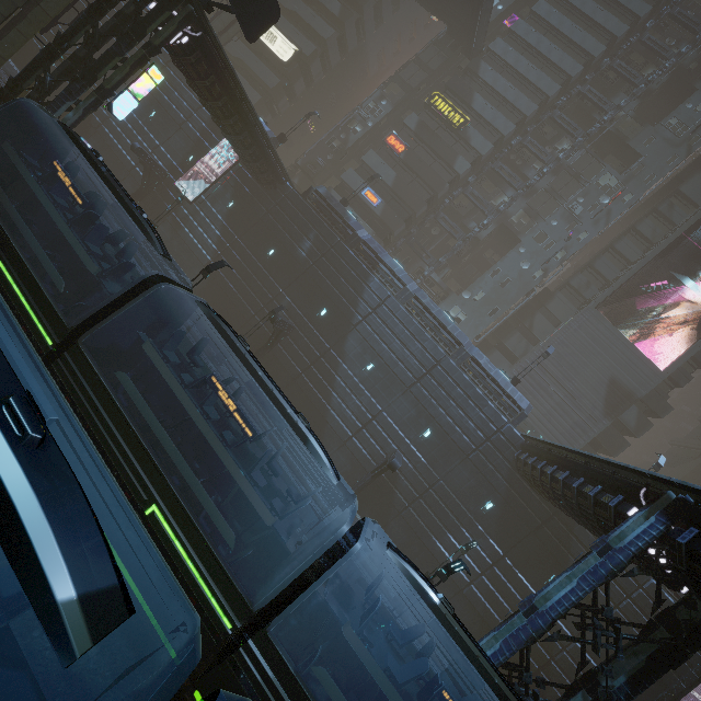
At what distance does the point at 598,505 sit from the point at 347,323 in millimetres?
18056

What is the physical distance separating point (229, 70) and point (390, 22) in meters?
42.4

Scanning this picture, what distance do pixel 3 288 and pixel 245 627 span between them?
11175mm

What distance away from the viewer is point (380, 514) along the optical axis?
24250mm

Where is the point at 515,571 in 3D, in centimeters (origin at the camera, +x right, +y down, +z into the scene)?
(1053, 1410, 2239)

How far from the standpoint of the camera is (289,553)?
10211mm

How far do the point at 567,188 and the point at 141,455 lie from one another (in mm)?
45278

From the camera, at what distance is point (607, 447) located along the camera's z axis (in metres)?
35.1

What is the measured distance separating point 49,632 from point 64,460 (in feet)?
4.05

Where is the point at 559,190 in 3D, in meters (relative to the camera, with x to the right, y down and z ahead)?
(22.38, -17.21, 37.59)

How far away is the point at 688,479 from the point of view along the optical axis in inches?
1879

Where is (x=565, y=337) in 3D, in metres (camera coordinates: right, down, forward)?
(20.97, -1.23, 34.16)

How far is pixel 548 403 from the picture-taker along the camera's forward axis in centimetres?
3362

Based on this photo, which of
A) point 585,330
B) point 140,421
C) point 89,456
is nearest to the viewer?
point 89,456

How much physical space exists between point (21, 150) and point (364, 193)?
30.9 m

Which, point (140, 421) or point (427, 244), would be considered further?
point (427, 244)

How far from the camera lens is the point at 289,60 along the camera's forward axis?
43000 mm

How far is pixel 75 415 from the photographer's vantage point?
351 inches

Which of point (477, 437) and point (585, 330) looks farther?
point (585, 330)

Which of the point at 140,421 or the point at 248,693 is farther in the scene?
the point at 140,421

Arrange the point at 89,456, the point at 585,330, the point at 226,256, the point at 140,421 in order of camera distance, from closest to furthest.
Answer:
the point at 89,456, the point at 140,421, the point at 226,256, the point at 585,330

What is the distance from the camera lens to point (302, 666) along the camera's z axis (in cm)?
811

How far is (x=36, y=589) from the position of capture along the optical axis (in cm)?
241
